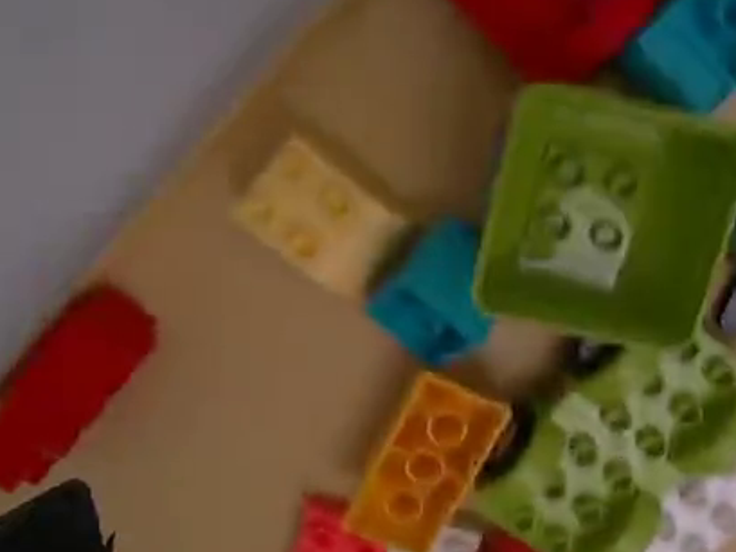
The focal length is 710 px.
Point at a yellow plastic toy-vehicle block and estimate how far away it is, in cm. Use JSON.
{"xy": [425, 468], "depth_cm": 23.5}
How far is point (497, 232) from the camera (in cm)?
19.5
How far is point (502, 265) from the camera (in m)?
0.20
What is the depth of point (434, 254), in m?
0.21
